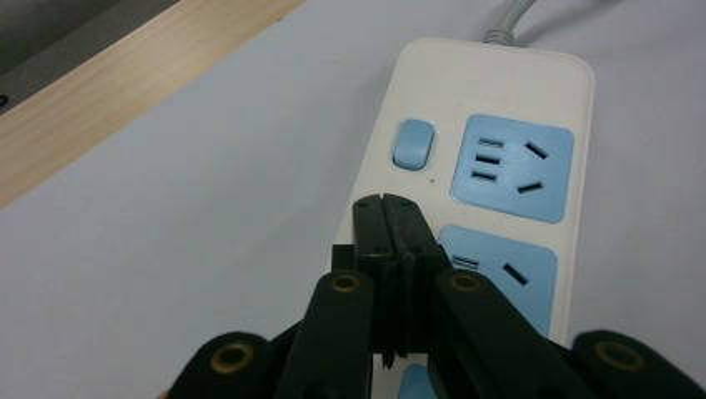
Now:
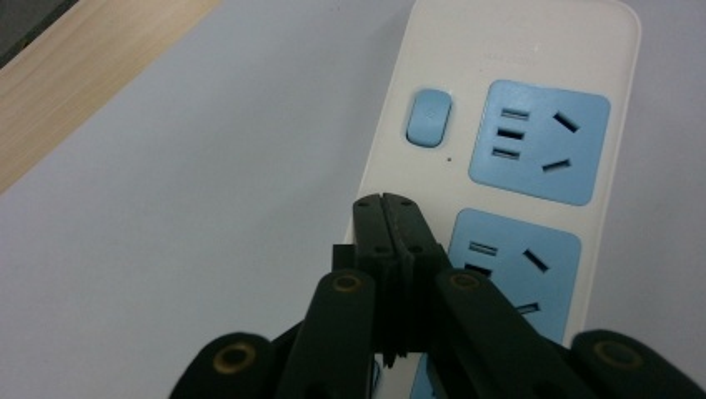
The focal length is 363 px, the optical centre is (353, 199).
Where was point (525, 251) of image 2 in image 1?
[505, 265]
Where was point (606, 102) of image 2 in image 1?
[570, 134]
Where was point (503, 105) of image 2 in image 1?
[480, 135]
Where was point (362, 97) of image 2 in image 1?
[352, 134]
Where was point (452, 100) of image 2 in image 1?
[434, 130]
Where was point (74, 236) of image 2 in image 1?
[53, 258]
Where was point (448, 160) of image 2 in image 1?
[431, 181]
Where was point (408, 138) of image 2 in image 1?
[395, 162]
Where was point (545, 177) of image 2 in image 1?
[520, 197]
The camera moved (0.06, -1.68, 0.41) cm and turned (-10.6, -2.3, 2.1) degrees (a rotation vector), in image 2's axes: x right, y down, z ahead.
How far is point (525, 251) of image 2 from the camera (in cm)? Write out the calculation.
Match in image 1: (505, 265)
Lens distortion: small
Corrected for the turn = (505, 265) rotated by (10.6, 2.3, -2.1) degrees = (521, 192)
Shift in y = 192 − 251 = -59 px
Pixels from centre = 192 − 199 = -7 px
Depth = (focal length × move down − pixels from centre × move ahead) / shift = (363 × (-1.68) − (-7) × 0.41) / (-59) = (-609.84 − (-2.87)) / (-59) = -606.97 / (-59) = 10.3 cm
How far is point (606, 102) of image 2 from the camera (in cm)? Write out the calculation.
Match in image 1: (570, 134)
Lens distortion: small
Corrected for the turn = (570, 134) rotated by (10.6, 2.3, -2.1) degrees = (599, 50)
Shift in y = 50 − 102 = -52 px
Pixels from centre = 50 − 199 = -149 px
Depth = (focal length × move down − pixels from centre × move ahead) / shift = (363 × (-1.68) − (-149) × 0.41) / (-52) = (-609.84 − (-61.09)) / (-52) = -548.75 / (-52) = 10.6 cm
